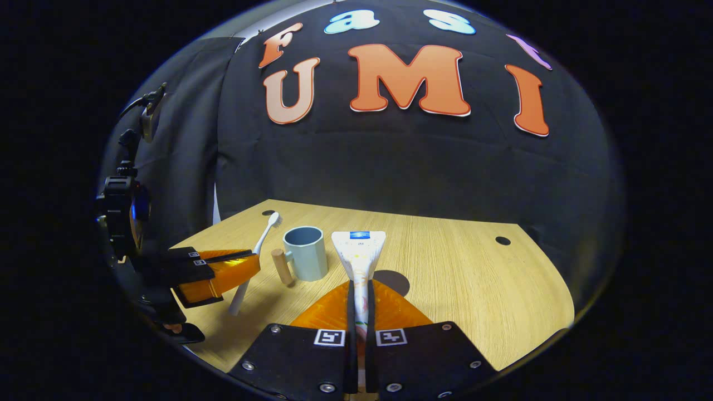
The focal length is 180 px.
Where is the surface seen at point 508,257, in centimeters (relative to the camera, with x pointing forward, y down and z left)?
(35.7, 11.8, -36.4)

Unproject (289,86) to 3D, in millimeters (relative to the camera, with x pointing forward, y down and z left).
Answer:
(482, -547, 283)

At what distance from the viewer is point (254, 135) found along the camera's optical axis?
0.64 metres

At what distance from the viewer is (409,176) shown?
21.49 inches

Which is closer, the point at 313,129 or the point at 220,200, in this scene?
the point at 313,129

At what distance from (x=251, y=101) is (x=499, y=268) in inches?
43.72

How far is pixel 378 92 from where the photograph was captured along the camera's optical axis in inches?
16.18

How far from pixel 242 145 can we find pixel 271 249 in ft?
2.04

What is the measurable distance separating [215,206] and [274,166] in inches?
18.35

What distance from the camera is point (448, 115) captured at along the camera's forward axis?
1.278 ft

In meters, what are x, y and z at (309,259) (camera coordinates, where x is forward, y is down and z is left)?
(0.302, 0.082, 0.096)

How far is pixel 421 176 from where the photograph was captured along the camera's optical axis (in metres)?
0.53

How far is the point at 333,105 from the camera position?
480 mm

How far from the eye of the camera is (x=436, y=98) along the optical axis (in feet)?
1.21

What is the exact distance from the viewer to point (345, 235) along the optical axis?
6.81 inches

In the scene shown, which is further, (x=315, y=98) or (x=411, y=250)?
(x=315, y=98)

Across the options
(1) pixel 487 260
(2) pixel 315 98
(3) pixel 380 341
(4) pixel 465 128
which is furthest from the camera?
(2) pixel 315 98

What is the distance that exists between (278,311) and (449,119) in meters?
0.62

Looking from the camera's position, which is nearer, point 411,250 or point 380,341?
point 380,341

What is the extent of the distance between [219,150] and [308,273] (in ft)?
2.93

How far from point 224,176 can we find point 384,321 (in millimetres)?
1015

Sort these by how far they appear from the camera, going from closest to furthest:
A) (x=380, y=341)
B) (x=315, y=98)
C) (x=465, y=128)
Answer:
(x=380, y=341)
(x=465, y=128)
(x=315, y=98)

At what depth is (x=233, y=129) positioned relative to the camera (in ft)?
2.06
